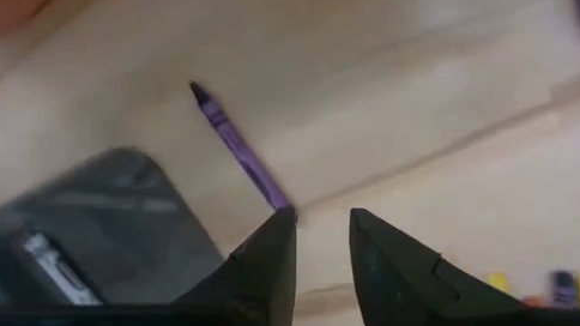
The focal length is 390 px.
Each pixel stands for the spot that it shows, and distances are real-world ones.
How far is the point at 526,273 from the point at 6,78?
0.998 ft

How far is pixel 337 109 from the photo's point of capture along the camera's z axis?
0.186 meters

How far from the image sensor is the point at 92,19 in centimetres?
18.9

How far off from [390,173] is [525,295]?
104 millimetres

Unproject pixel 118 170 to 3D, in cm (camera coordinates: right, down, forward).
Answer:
(-9.8, 0.4, 22.1)

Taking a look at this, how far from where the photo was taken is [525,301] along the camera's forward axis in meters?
0.211

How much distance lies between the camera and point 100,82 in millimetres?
204

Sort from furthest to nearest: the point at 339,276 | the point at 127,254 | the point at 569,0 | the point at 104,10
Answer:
the point at 127,254, the point at 339,276, the point at 104,10, the point at 569,0

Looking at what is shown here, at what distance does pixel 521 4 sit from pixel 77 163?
24.2cm

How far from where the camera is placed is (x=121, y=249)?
0.820ft

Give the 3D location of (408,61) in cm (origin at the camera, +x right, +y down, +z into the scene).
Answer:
(5.2, -4.5, 17.0)

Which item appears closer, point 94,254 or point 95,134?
point 95,134

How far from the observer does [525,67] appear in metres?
0.162

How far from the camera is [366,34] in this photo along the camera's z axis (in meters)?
0.168

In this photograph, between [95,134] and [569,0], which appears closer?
[569,0]

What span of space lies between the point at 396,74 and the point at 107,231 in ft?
0.647

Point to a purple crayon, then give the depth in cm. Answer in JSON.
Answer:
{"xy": [241, 152], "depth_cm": 20.4}

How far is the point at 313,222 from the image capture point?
0.711ft
